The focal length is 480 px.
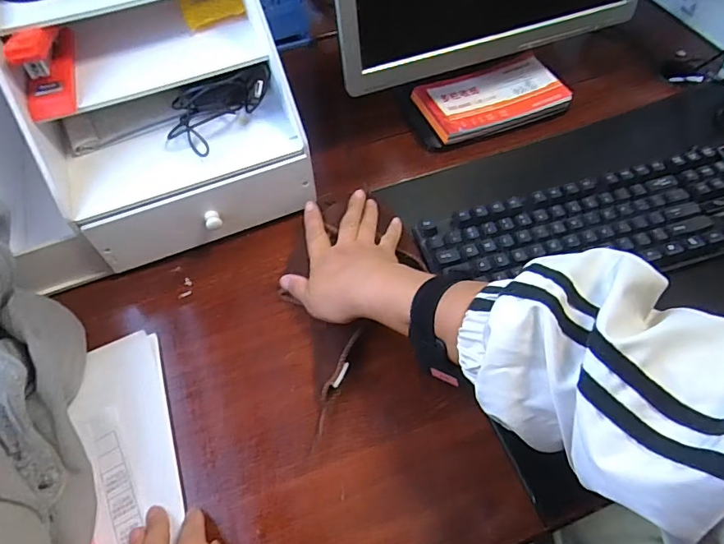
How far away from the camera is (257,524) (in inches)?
14.52

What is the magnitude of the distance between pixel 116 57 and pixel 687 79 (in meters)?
0.69

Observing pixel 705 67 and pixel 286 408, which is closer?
pixel 286 408

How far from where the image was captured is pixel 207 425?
1.356 ft

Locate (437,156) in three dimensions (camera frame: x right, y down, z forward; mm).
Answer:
(94, -144, 603)

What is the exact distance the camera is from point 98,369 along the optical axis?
0.44 metres

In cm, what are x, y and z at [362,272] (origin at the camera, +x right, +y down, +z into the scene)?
(0.0, 0.0, 40.0)

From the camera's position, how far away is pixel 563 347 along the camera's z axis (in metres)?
0.26

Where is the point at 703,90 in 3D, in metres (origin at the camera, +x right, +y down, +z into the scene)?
(0.445, -0.236, 0.629)

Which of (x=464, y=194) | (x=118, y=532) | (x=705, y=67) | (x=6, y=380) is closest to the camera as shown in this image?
(x=6, y=380)

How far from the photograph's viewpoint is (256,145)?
19.00 inches

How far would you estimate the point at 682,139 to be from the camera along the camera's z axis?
0.63m

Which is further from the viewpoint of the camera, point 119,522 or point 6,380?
point 119,522

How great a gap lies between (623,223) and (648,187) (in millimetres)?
61

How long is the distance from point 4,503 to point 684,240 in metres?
0.59

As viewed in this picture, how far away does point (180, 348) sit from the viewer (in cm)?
45.5

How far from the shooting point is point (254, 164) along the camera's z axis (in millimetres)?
473

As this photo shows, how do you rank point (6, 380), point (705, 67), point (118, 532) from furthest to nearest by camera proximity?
point (705, 67) > point (118, 532) > point (6, 380)

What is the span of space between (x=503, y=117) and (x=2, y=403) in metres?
0.56

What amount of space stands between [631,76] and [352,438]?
23.92 inches

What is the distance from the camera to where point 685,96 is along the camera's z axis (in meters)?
0.64

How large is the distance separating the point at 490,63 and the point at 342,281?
1.175 feet

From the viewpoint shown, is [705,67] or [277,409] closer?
[277,409]
